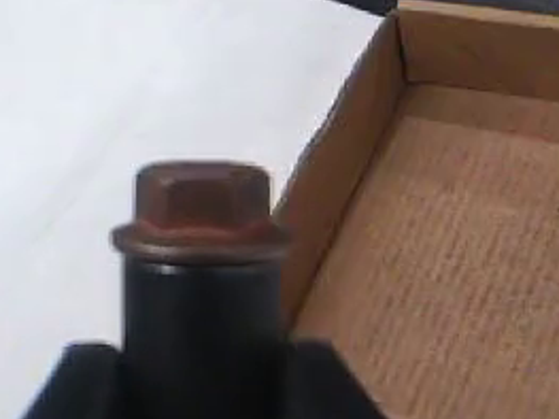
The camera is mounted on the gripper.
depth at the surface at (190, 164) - 11.3 centimeters
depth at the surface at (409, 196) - 38.8 centimeters
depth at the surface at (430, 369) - 35.1 centimeters
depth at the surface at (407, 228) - 38.1 centimeters
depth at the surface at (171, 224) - 11.0 centimeters
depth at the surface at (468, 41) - 38.7 centimeters
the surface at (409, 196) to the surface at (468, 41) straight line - 6.1 centimeters
